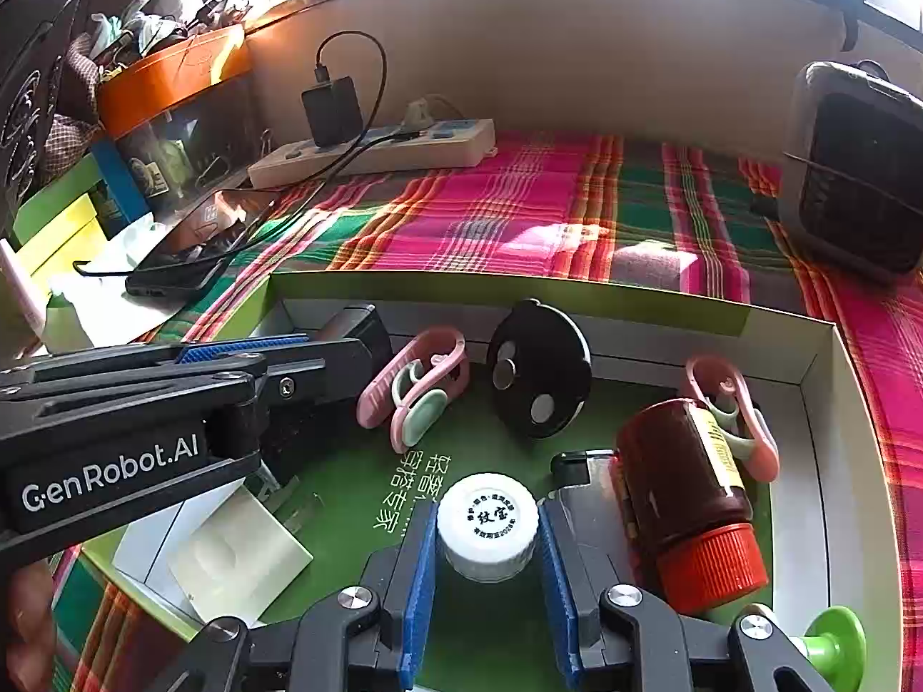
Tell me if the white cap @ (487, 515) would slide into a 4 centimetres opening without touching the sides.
Yes
